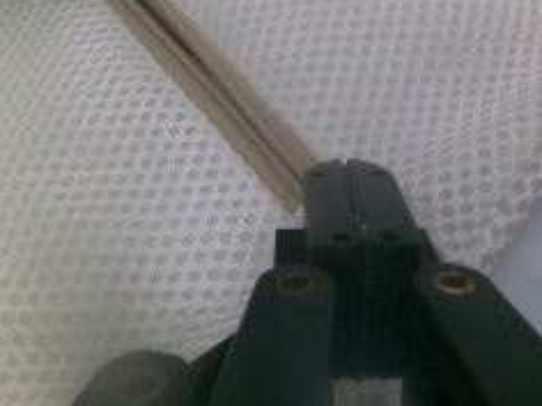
[request] What depth would a depth sensor at the camera report for point 517,58? Measure in centimetres. Reply in plain English.
[reply] About 11.2cm.
[request] Estimate depth: point 258,157. Measure in centimetres. Reply in plain English.
[reply] Somewhere near 10.4cm.
[request] camera to point 403,280 distance pls
Measure in centimetres. Reply in plain English.
[reply] 7.6cm from the camera.
[request] At what distance from the camera does point 403,24 appear? Measure in centimetres. Reply in plain English.
[reply] The camera is 11.9cm from point 403,24.
